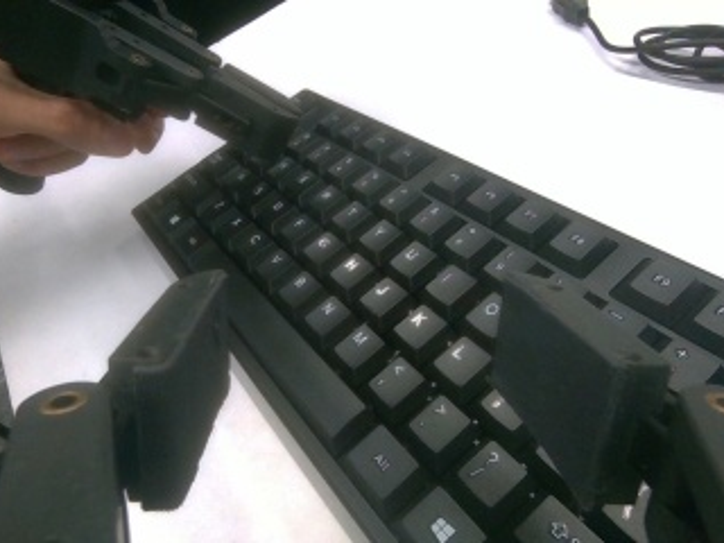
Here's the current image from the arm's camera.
Operator: Work out how far the spot at [559, 152] is from the camera's viewpoint. (Unit: centimetres) Format: JSON
Robot: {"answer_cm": 23.8}
Operator: If you measured from the camera, would the spot at [716, 342] or the spot at [354, 46] be closer? Format: JSON
Robot: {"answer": "spot at [716, 342]"}
Operator: Guess how far the spot at [116, 516] is from the lens. (Unit: centimetres) Format: JSON
Robot: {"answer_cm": 4.5}
Operator: What depth does the camera see the spot at [356, 254] at in centimetres? Format: JSON
Robot: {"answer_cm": 19.4}
Operator: Please compute the straight-line distance between the spot at [354, 46] and the spot at [716, 342]. (Unit: centimetres) Format: JSON
Robot: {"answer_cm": 30.5}
Operator: Who's closer to the camera, the spot at [607, 240] or the spot at [326, 69]? Format: JSON
Robot: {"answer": "spot at [607, 240]"}
Operator: Report the point-to-point distance between the spot at [356, 254] and the spot at [607, 240]. (Unit: centimetres) Format: JSON
Robot: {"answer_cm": 8.7}
